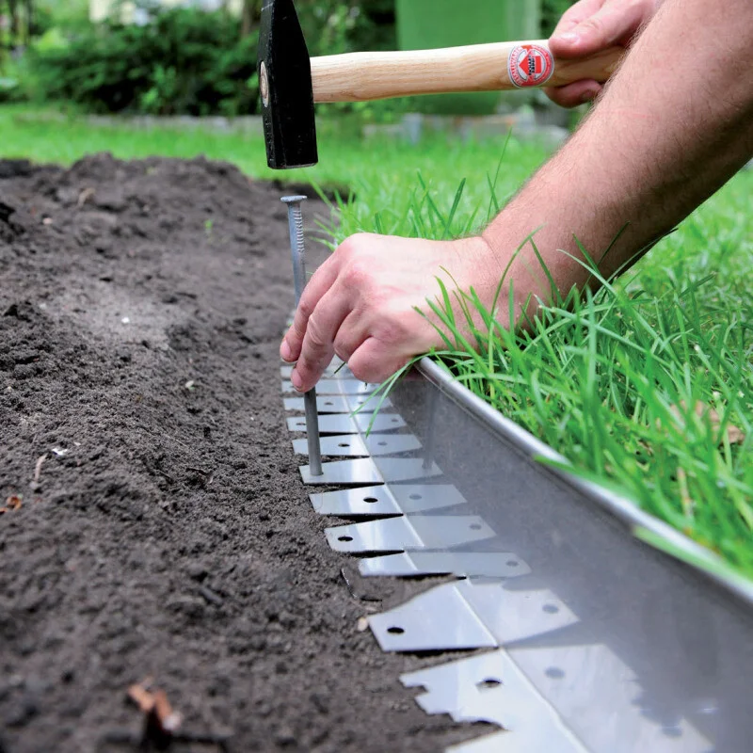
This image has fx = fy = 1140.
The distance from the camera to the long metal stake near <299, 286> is 78.8 cm.
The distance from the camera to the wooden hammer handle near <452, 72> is 87.0 cm.
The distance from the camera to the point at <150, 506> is 67.7 cm.
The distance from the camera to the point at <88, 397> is 76.9 cm.
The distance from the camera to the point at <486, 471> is 66.9 cm.
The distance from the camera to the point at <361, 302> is 72.5 cm.
